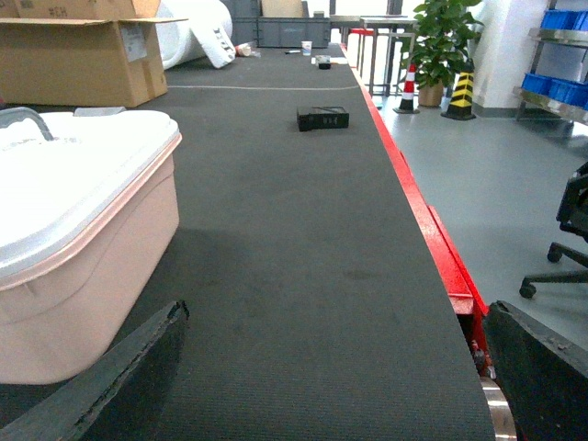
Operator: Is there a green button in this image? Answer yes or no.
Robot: no
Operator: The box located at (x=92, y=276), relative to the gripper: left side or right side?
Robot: left
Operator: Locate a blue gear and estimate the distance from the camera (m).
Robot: not in frame
